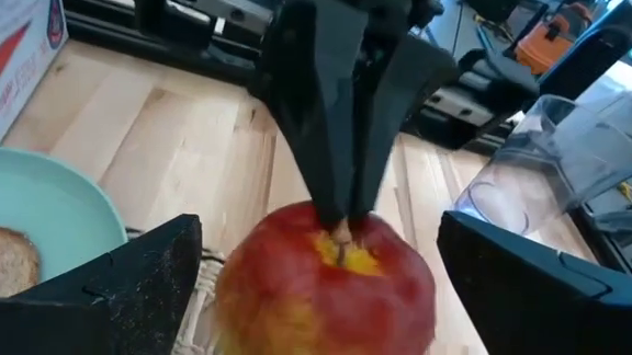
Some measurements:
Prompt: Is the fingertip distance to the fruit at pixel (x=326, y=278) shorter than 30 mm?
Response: Yes.

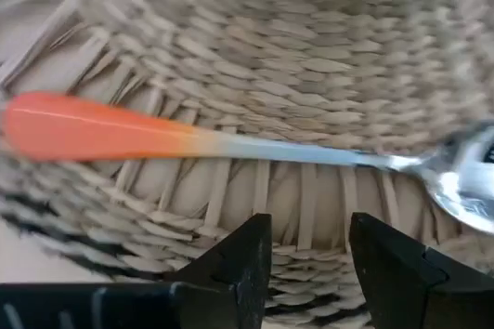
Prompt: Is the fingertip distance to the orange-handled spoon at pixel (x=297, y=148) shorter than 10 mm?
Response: No.

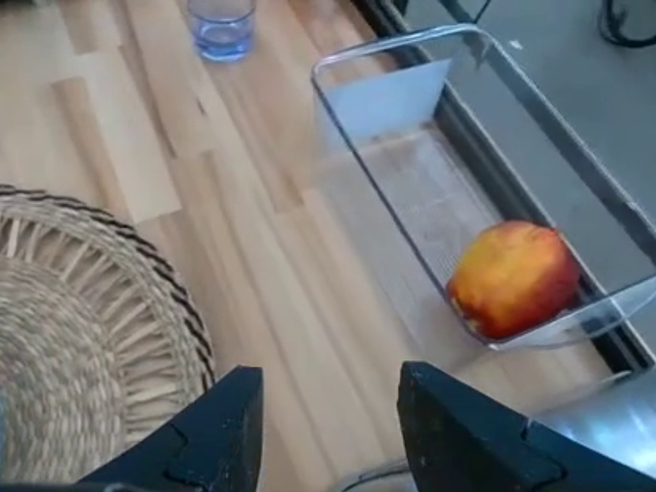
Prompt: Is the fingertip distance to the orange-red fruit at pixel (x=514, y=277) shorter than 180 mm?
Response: No.

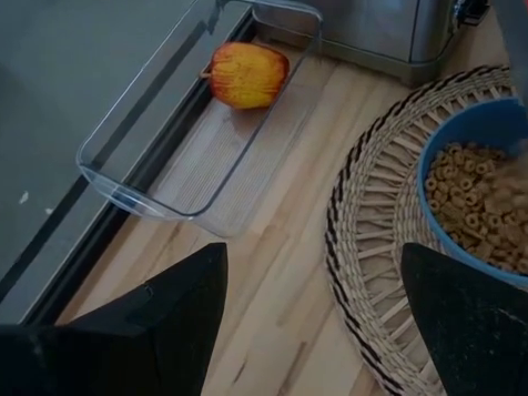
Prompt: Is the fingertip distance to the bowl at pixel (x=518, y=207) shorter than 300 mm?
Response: Yes.

